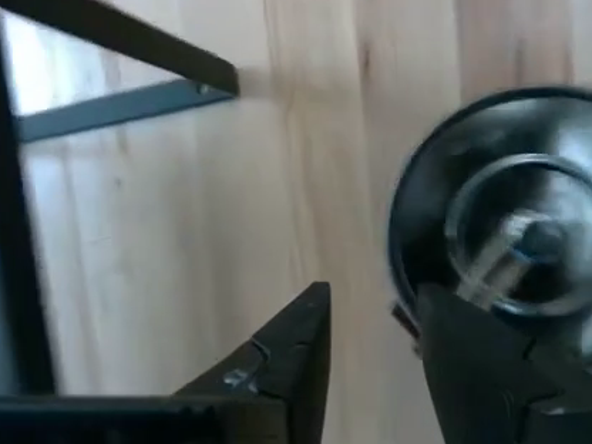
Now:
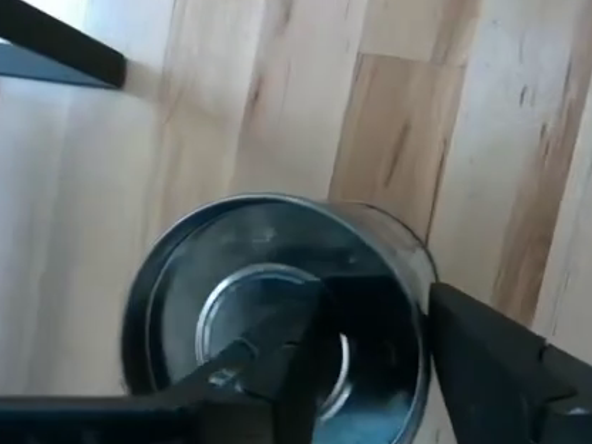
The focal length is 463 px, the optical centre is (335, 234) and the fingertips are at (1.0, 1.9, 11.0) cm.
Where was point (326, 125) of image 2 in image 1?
[442, 65]
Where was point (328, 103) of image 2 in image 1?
[438, 45]
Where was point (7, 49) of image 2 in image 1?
[129, 94]
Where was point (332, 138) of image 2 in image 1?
[451, 75]
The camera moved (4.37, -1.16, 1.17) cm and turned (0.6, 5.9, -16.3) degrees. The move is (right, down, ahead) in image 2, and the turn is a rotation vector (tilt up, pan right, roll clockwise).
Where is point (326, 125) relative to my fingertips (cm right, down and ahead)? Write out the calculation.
Match in image 1: (442, 65)
Lens distortion: small
Corrected for the turn = (442, 65) rotated by (-0.6, -5.9, 16.3) degrees = (434, 103)
Parallax in x = 434 − 326 = 108 px
Pixels from centre = 434 − 335 = 99 px
Depth = (focal length × move right − pixels from centre × move ahead) / parallax = (463 × 4.37 − 99 × 1.17) / 108 = (2023.31 − 115.83) / 108 = 1907.48 / 108 = 17.7 cm
Right of the camera = (x − centre x) × depth / focal length = (326 − 335) × 17.7 / 463 = -0.3 cm
Down from the camera = (y − centre y) × depth / focal length = (125 − 234) × 17.7 / 463 = -4.2 cm
From the fingertips = (right, down, depth) − fingertips = (-0.3, -4.2, 17.7) − (1.0, 1.9, 11.0) = (-1.3, -6.1, 6.7) cm
If I closed now, would that point be between the fingertips? no
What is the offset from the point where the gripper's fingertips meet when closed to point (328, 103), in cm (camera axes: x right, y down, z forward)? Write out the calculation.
Match in image 1: (438, 45)
Lens distortion: small
Corrected for the turn = (438, 45) rotated by (-0.6, -5.9, 16.3) degrees = (436, 84)
Parallax in x = 436 − 328 = 108 px
Pixels from centre = 436 − 335 = 101 px
Depth = (focal length × move right − pixels from centre × move ahead) / parallax = (463 × 4.37 − 101 × 1.17) / 108 = (2023.31 − 118.17) / 108 = 1905.14 / 108 = 17.6 cm
Right of the camera = (x − centre x) × depth / focal length = (328 − 335) × 17.6 / 463 = -0.3 cm
Down from the camera = (y − centre y) × depth / focal length = (103 − 234) × 17.6 / 463 = -5.0 cm
From the fingertips = (right, down, depth) − fingertips = (-0.3, -5.0, 17.6) − (1.0, 1.9, 11.0) = (-1.3, -6.9, 6.6) cm
If I closed now, would that point be between the fingertips? no
